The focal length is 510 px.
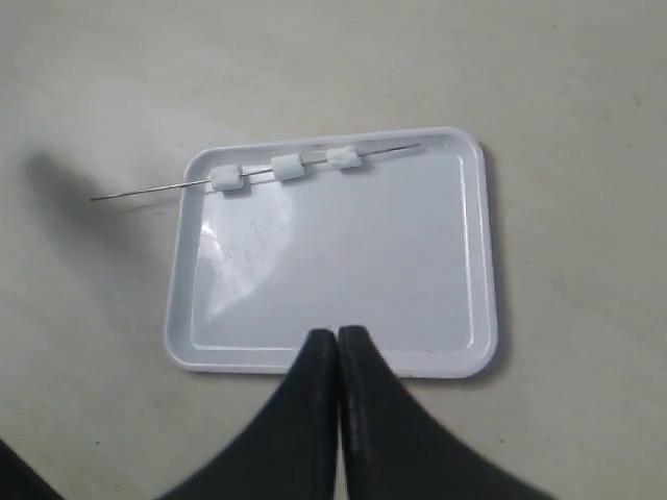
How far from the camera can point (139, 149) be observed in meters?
0.501

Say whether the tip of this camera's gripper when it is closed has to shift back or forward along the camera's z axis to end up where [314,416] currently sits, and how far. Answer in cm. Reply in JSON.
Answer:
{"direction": "back", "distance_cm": 4.0}

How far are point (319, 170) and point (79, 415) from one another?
285 millimetres

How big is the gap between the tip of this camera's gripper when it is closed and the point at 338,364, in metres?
0.022

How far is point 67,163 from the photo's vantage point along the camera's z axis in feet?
1.696

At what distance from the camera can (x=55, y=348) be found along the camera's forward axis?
0.454 meters

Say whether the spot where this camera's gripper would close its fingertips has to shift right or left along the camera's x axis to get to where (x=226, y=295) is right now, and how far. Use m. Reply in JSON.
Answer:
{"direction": "left", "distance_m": 0.089}

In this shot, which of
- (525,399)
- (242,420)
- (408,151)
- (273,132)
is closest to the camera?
(525,399)

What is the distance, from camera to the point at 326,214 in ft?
1.409

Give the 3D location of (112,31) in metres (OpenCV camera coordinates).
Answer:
(-0.237, -0.212, 0.560)

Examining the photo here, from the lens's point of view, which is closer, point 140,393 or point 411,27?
point 140,393

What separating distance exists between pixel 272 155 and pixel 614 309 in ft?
0.961

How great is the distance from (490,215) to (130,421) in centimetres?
32.9

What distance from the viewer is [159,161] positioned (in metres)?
0.490

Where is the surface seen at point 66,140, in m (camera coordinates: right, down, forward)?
(-0.270, -0.089, 0.526)

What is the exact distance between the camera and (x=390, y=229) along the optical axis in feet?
1.351

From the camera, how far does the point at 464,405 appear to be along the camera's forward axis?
36.1cm

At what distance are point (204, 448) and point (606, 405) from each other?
0.941ft

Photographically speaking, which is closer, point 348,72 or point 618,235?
point 618,235

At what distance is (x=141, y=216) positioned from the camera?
1.562ft

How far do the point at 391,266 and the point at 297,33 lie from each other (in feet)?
0.826

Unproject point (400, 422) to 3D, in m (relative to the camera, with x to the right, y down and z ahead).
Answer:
(0.010, 0.029, 0.077)

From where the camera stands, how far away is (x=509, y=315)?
37.2cm

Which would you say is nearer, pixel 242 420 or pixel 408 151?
pixel 242 420

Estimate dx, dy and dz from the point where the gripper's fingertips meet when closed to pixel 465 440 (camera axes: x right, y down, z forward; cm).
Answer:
(9.0, 11.1, 23.4)

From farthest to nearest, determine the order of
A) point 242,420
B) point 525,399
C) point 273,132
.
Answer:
point 273,132 > point 242,420 > point 525,399
